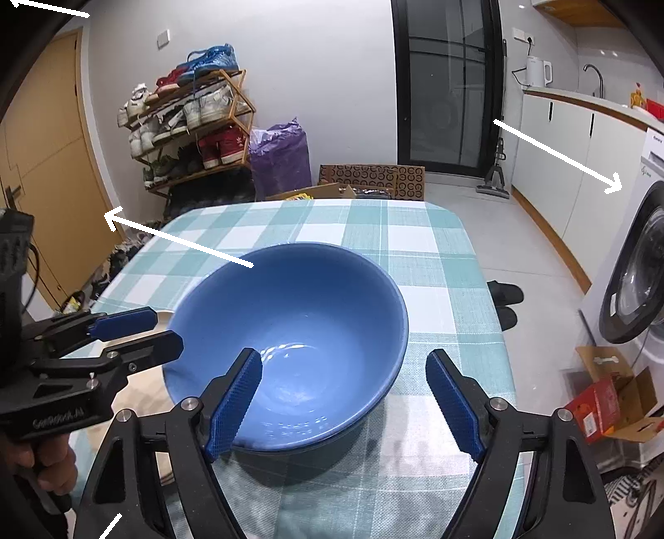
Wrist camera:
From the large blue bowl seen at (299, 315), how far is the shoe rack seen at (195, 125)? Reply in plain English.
The distance from the large blue bowl seen at (299, 315) to the shoe rack seen at (195, 125) is 103 cm.
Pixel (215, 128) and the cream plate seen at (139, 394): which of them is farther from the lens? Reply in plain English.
In this photo, of pixel (215, 128) and the cream plate seen at (139, 394), the more distant one is pixel (215, 128).
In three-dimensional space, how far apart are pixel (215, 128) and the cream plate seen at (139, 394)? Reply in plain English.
The direct distance between pixel (215, 128) and the cream plate seen at (139, 394) works out to 108 cm.
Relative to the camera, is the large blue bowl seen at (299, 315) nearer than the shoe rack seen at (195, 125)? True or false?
True
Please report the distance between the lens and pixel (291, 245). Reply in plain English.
Along the camera's viewing axis, pixel (291, 245) is 22 cm out.
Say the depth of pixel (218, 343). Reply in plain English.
The distance between the lens and pixel (218, 343) is 20 cm.
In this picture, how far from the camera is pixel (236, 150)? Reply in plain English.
The range from the camera to pixel (236, 150) is 89 cm.
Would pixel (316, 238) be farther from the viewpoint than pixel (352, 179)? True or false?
False
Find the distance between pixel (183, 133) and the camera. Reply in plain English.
The range from the camera to pixel (183, 133) is 79 cm.
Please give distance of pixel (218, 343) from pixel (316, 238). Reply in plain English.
Between pixel (218, 343) and pixel (316, 238), the distance is 26 cm.
